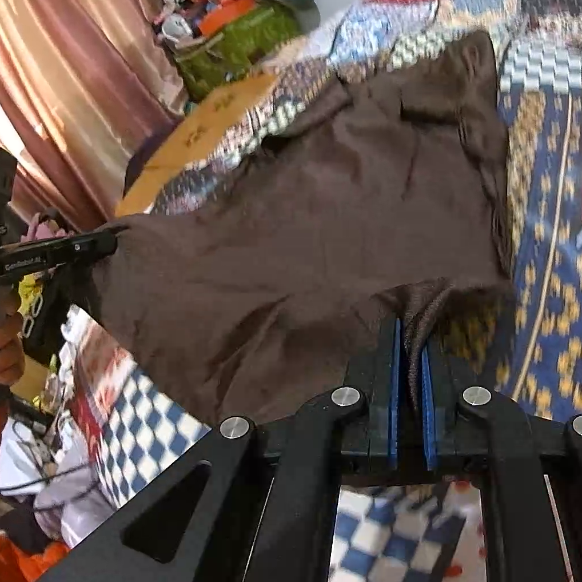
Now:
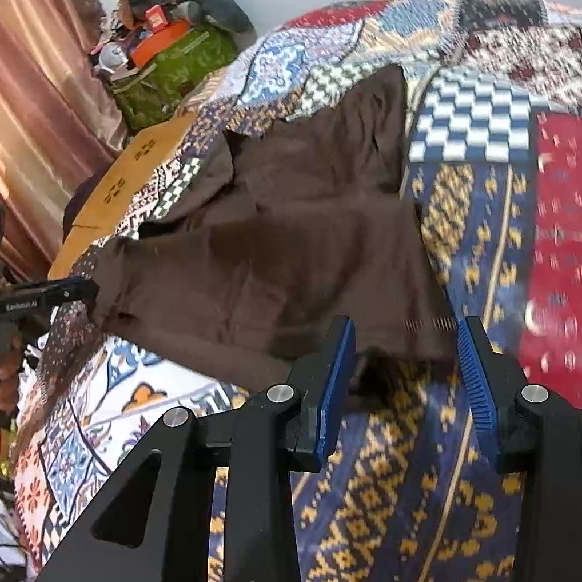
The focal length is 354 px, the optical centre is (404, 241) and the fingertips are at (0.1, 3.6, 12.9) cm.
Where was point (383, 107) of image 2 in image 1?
[477, 56]
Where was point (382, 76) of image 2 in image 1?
[473, 37]
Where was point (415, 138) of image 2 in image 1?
[503, 77]
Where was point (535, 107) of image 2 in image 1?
out of view
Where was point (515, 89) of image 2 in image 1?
[572, 50]
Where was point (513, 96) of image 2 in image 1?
[570, 56]
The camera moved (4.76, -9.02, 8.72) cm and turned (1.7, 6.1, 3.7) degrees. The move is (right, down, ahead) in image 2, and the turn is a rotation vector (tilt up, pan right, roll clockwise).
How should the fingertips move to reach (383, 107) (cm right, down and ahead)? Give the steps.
In image 1: (477, 56)
Lens distortion: too large to triangulate
Estimated depth: about 27.8 cm
Right of the camera: about -1.7 cm
Down from the camera: about -11.1 cm
Offset = (right, down, depth) - fingertips = (-1.7, -11.1, 27.8) - (0.1, 3.6, 12.9) = (-1.8, -14.7, 14.9) cm
Between the fingers? no
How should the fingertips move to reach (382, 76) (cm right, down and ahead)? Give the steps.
In image 1: (473, 37)
Lens distortion: too large to triangulate
Estimated depth: about 29.8 cm
Right of the camera: about -2.0 cm
Down from the camera: about -15.1 cm
Offset = (right, down, depth) - fingertips = (-2.0, -15.1, 29.8) - (0.1, 3.6, 12.9) = (-2.1, -18.7, 16.9) cm
Between the fingers? no
